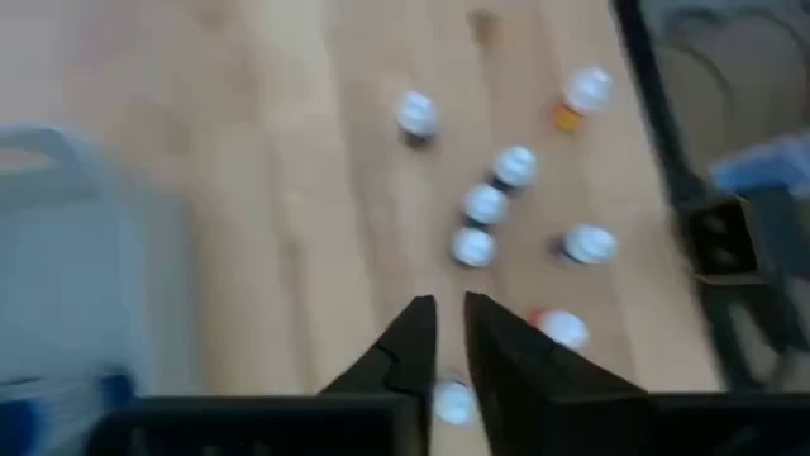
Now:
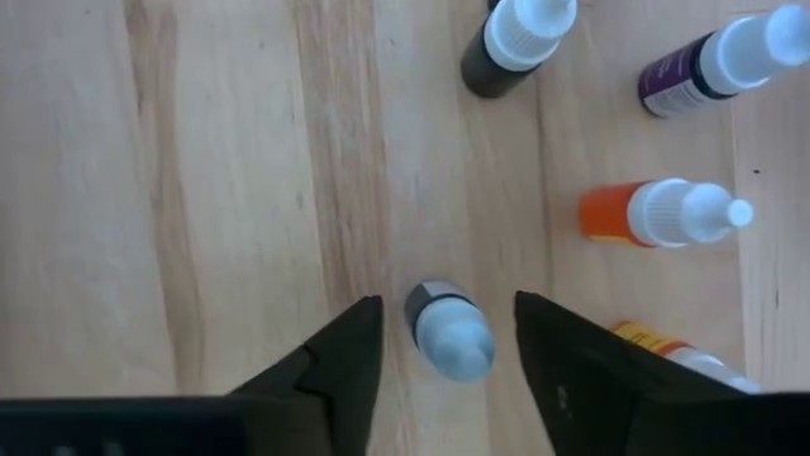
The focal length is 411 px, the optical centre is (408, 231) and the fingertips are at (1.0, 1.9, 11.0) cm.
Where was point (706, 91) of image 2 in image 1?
[576, 260]
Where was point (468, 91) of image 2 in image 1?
[458, 267]
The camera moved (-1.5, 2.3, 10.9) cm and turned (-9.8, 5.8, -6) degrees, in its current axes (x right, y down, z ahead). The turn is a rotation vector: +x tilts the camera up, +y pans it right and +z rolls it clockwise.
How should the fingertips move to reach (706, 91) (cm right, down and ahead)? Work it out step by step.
In image 1: (576, 260)
Lens distortion: small
With the camera's turn undone = (576, 260) rotated by (9.8, -5.8, 6) degrees = (529, 205)
Disparity in x = 529 - 706 = -177 px
Pixels from centre = 529 - 408 = 121 px
Depth = (focal length * move right - pixels from centre * move ahead) / disparity = (411 * (-1.5) - 121 * 10.9) / (-177) = (-616.5 - 1318.9) / (-177) = -1935.4 / (-177) = 10.9 cm
Right of the camera = (x - centre x) * depth / focal length = (706 - 408) * 10.9 / 411 = 7.9 cm
Down from the camera = (y - centre y) * depth / focal length = (91 - 231) * 10.9 / 411 = -3.7 cm
From the fingertips = (right, down, depth) - fingertips = (7.9, -3.7, 10.9) - (1.0, 1.9, 11.0) = (6.9, -5.6, -0.1) cm
Between the fingers? no
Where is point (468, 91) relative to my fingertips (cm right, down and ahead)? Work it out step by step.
In image 1: (458, 267)
Lens distortion: small
With the camera's turn undone = (458, 267) rotated by (9.8, -5.8, 6) degrees = (416, 199)
Disparity in y = 199 - 91 = 108 px
Pixels from centre = 199 - 231 = -32 px
Depth = (focal length * move down - pixels from centre * move ahead) / disparity = (411 * 2.3 - (-32) * 10.9) / 108 = (945.3 - (-348.8)) / 108 = 1294.1 / 108 = 12.0 cm
Right of the camera = (x - centre x) * depth / focal length = (468 - 408) * 12.0 / 411 = 1.8 cm
Down from the camera = (y - centre y) * depth / focal length = (91 - 231) * 12.0 / 411 = -4.1 cm
From the fingertips = (right, down, depth) - fingertips = (1.8, -4.1, 12.0) - (1.0, 1.9, 11.0) = (0.8, -6.0, 1.0) cm
Between the fingers? no
